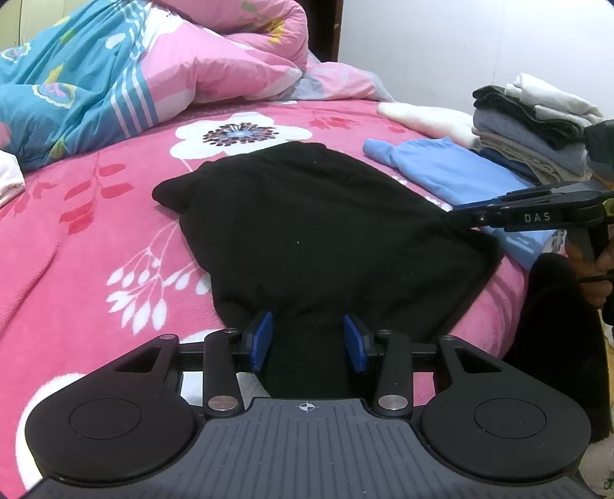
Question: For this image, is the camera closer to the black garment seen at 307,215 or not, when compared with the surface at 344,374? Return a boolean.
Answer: False

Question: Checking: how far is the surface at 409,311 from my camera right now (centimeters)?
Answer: Roughly 17.7 centimeters.

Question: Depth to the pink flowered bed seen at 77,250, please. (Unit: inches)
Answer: Roughly 8.0 inches.

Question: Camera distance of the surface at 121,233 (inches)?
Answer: Roughly 9.0 inches.

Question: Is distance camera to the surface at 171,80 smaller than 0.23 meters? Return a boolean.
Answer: False

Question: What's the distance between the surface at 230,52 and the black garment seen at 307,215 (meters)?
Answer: Roughly 0.536 meters.

